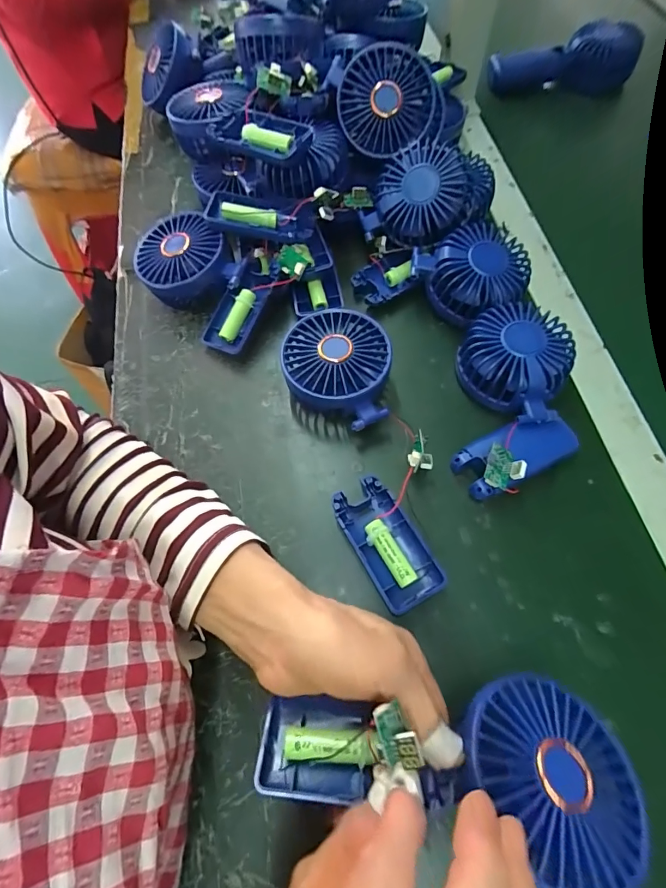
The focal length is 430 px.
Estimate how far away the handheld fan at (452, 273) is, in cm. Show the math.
Edge pixels: (366, 304), (523, 247)
Actual size ~ 15.3 cm
Size in the image = sqrt((523 - 366)**2 + (304 - 247)**2) = 167 px
Distance = focal length * actual size / size in the image = 430 * 15.3 / 167 = 39.4 cm
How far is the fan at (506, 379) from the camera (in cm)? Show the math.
Edge pixels: (506, 304), (514, 492)
Actual size ~ 14.8 cm
Size in the image = sqrt((514 - 506)**2 + (492 - 304)**2) = 188 px
Distance = focal length * actual size / size in the image = 430 * 14.8 / 188 = 33.9 cm
